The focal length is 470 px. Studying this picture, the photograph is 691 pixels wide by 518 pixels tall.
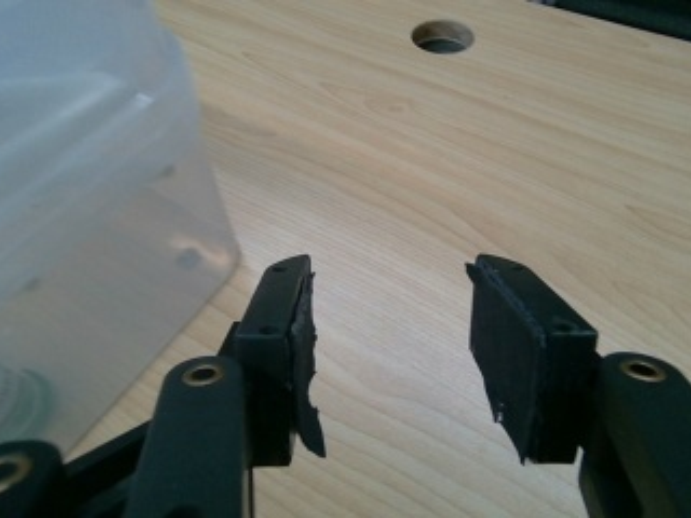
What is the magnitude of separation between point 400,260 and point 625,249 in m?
0.119

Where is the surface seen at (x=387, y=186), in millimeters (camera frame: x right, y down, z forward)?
(25, -43, 280)

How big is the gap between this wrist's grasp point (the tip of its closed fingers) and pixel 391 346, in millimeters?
115

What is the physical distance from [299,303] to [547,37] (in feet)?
1.212

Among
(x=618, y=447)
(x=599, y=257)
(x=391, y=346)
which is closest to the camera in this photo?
(x=618, y=447)

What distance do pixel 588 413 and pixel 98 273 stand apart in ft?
0.528

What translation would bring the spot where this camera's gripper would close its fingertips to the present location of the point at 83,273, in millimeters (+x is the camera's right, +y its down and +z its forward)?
(-101, -2, 50)

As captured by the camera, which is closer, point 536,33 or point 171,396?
point 171,396

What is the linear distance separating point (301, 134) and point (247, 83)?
7.4cm

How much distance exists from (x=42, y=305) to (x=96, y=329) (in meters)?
0.030

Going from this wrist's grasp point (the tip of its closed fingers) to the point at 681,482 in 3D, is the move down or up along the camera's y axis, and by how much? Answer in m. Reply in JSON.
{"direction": "down", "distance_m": 0.017}

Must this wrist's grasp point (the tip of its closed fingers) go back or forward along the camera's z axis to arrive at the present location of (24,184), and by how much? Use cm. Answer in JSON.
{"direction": "forward", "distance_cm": 2.2}

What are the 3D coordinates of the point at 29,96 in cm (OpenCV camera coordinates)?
(-8.9, -4.6, 13.2)

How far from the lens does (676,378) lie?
64 millimetres

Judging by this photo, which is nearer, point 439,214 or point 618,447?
point 618,447

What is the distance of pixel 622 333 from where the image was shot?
219 millimetres

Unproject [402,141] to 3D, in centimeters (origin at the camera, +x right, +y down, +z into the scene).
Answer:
(3.7, -7.6, 30.2)

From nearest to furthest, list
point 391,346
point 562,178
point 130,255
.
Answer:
point 130,255 < point 391,346 < point 562,178

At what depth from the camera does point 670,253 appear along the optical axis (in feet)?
0.797

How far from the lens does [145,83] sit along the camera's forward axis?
0.511 feet

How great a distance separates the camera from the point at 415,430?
0.199 metres

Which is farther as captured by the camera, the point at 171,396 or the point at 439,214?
the point at 439,214

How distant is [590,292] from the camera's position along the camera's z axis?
0.232 metres

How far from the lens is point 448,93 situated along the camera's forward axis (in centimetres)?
32.8

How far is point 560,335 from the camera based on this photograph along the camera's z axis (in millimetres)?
68

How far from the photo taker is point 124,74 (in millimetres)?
150

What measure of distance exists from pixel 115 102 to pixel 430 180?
18.1 centimetres
